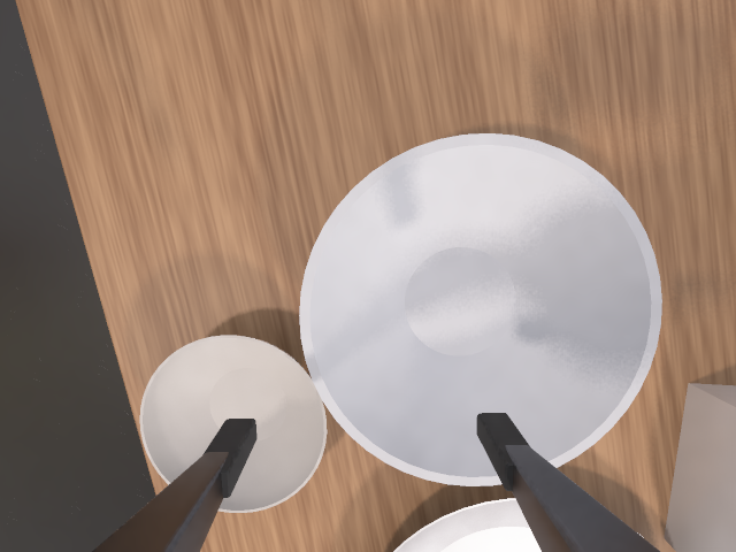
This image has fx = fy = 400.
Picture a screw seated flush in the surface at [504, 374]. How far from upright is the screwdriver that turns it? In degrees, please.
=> 39
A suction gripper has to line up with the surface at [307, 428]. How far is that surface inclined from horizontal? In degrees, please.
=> 41
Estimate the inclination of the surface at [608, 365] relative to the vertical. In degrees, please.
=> 46
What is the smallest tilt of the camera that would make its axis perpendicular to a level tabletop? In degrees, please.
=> 7
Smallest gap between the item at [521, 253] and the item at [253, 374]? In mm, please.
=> 13
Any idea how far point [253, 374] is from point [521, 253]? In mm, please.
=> 142
